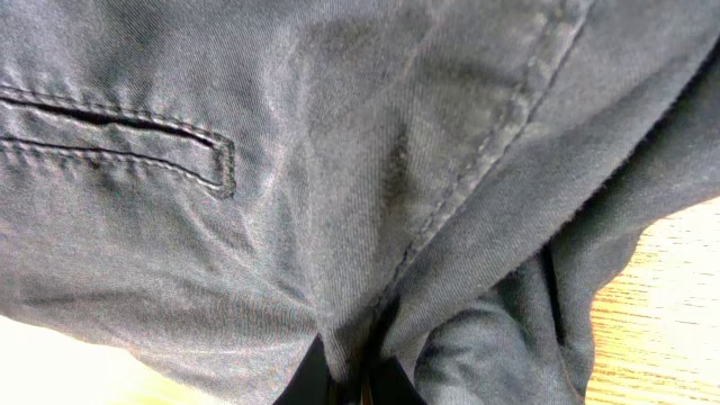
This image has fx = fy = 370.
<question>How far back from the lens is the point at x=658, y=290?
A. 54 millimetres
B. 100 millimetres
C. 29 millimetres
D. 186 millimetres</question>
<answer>B</answer>
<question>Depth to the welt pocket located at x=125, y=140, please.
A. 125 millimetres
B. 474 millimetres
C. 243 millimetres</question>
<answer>A</answer>
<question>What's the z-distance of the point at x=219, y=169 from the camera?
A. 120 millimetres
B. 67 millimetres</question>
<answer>A</answer>
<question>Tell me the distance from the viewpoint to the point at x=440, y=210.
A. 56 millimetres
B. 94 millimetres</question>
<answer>B</answer>
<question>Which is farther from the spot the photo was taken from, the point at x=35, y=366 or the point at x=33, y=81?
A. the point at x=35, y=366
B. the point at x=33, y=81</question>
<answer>A</answer>
